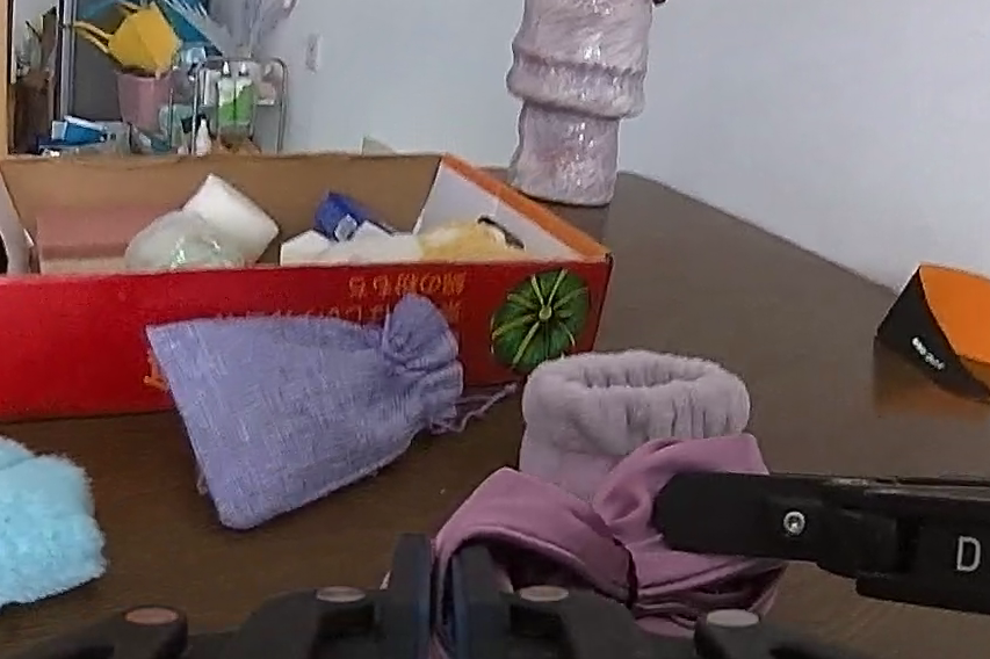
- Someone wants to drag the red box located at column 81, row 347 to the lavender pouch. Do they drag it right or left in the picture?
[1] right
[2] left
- 1
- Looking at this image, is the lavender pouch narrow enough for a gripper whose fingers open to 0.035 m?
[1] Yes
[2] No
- 2
